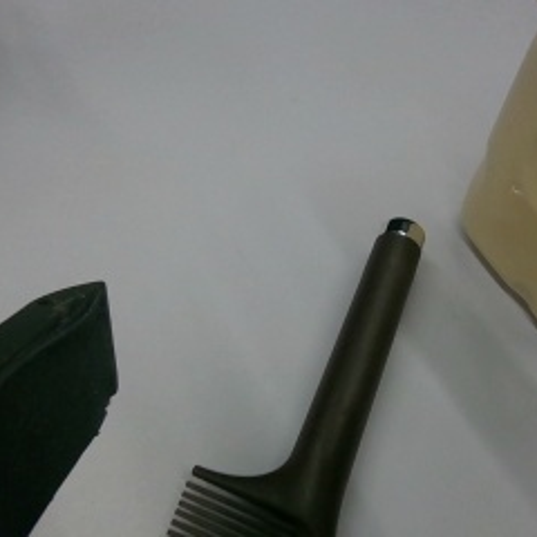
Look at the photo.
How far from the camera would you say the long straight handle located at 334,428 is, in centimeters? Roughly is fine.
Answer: Around 15 cm
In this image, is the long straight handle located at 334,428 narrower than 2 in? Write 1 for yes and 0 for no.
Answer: 1
